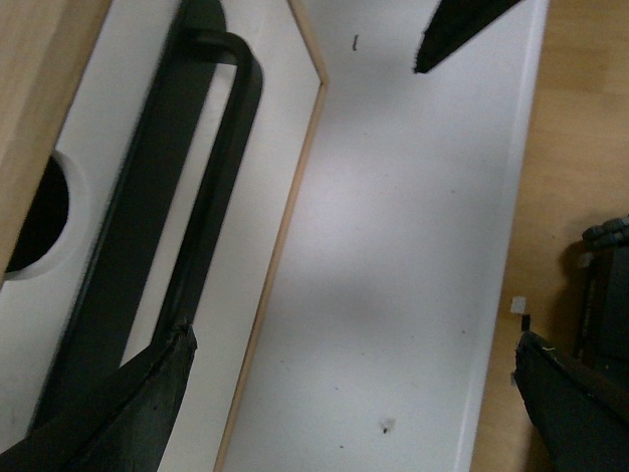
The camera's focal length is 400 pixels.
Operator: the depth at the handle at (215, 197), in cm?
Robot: 13.7 cm
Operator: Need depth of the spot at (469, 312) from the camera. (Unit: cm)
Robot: 26.5 cm
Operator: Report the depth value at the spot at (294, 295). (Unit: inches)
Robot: 11.7 in
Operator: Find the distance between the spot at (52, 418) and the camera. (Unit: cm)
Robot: 12.8 cm
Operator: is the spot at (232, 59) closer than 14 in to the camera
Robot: Yes
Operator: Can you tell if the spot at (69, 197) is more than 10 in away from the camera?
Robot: No
